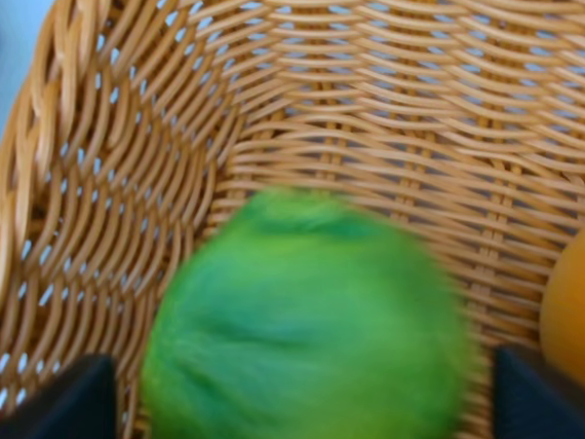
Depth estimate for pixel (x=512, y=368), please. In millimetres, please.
about 120 millimetres
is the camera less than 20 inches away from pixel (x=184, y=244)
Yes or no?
yes
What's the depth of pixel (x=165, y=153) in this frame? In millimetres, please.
about 174 millimetres
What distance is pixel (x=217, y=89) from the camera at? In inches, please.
about 7.3 inches
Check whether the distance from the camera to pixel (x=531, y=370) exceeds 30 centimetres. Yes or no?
no
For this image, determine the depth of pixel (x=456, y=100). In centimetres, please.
about 18.4 centimetres
